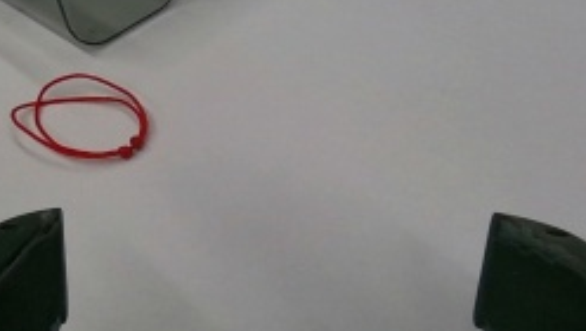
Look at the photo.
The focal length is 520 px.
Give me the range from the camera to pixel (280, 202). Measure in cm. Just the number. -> 15.9
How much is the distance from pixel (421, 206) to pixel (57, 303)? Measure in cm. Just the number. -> 11.1
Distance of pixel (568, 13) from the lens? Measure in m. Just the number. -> 0.230
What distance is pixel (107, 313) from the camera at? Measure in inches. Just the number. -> 5.2
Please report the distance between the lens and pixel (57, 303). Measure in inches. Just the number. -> 3.2
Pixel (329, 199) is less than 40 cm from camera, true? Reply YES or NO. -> YES
